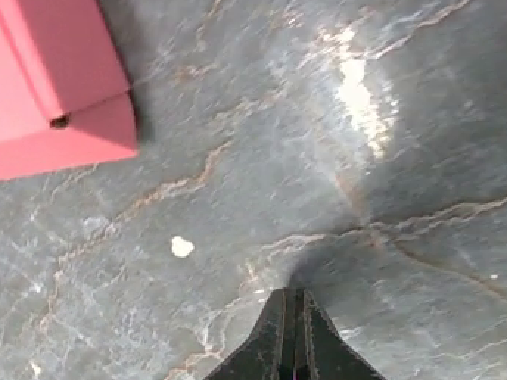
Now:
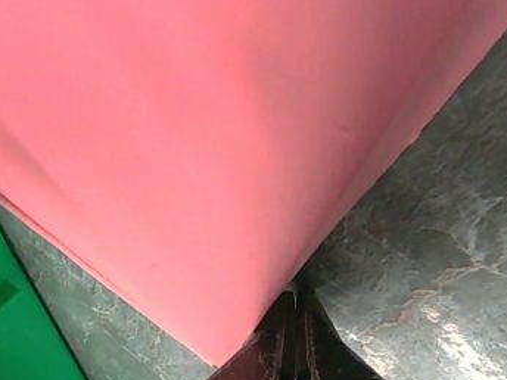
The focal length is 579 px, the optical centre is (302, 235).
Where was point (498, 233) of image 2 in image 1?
[220, 332]
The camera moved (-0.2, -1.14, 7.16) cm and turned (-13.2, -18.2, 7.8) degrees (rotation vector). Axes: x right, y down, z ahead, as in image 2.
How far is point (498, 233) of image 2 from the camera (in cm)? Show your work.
Same point in image 1: (220, 332)
Lens distortion: small
Corrected for the turn = (220, 332) rotated by (13.2, 18.2, -7.8) degrees = (410, 195)
Parallax in x = 410 - 498 = -88 px
Pixels from centre = 410 - 302 = 108 px
Depth = (focal length × move right - pixels from centre × move ahead) / parallax = (579 × (-0.2) - 108 × 7.16) / (-88) = (-115.8 - 773.28) / (-88) = -889.08 / (-88) = 10.1 cm
